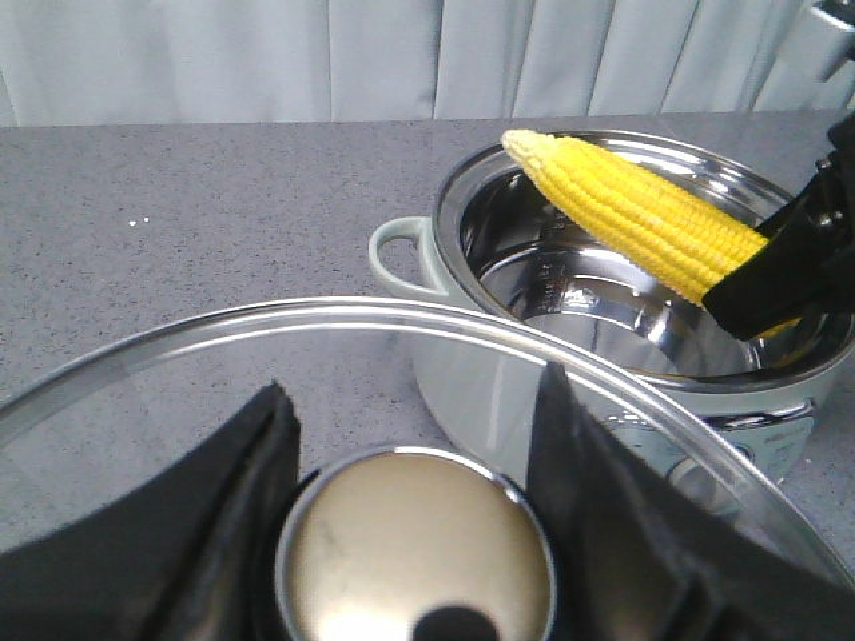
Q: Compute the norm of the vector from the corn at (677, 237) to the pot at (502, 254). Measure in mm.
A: The Euclidean distance from the corn at (677, 237) to the pot at (502, 254) measures 144 mm.
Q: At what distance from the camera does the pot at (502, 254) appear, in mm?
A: The distance between the lens and the pot at (502, 254) is 458 mm.
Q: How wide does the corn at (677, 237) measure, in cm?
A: Measured across, the corn at (677, 237) comes to 4.4 cm.
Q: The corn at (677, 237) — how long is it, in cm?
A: Measured along its longest side, the corn at (677, 237) is about 14.1 cm.
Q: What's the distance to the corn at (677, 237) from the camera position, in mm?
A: The z-distance from the camera to the corn at (677, 237) is 335 mm.
